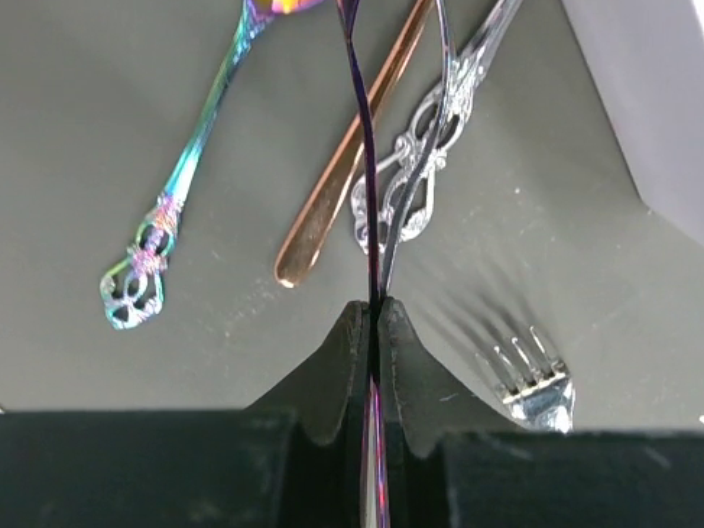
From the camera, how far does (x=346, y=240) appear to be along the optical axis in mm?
182

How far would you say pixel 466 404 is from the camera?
3.24 inches

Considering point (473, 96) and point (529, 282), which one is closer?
point (473, 96)

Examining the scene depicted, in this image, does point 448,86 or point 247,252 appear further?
point 247,252

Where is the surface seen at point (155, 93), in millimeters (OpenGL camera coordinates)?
(-57, 50, -164)

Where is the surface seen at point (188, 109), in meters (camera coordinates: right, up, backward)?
(-0.048, 0.046, -0.165)

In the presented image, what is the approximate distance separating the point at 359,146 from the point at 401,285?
4.8 cm

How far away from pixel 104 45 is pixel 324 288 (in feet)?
0.32

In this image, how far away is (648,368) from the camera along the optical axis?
0.661ft

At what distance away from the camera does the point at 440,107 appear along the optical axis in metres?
0.17

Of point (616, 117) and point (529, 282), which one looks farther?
point (529, 282)

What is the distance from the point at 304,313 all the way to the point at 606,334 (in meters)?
0.11

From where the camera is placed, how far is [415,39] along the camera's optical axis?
15.7cm

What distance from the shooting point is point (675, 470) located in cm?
3.1

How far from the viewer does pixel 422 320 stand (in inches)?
7.62

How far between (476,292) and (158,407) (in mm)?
121

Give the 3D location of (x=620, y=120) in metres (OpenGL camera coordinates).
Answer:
(0.077, 0.041, -0.157)

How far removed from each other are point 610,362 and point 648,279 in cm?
3.3

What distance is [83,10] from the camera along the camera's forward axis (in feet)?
0.51

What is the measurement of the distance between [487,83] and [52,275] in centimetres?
15.1

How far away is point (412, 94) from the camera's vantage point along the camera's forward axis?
164mm
